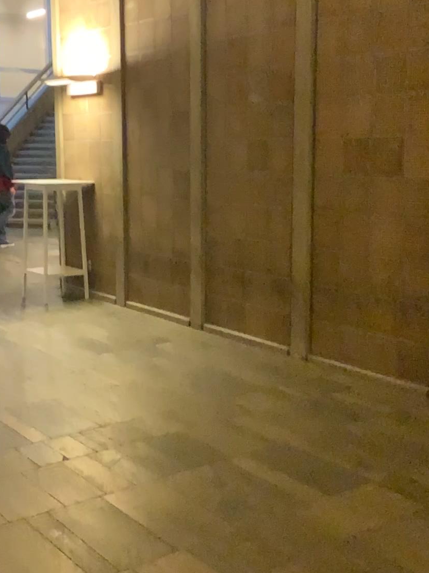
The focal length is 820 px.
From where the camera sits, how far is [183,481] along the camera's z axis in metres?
3.74

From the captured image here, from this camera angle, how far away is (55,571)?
2.96 metres

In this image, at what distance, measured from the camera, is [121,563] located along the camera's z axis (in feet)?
9.91

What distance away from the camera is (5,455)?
13.2 feet

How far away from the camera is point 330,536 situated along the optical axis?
3243 mm

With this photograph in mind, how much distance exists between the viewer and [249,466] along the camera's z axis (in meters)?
3.92

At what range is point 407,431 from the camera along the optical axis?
4.40 meters

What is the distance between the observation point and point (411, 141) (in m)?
4.89
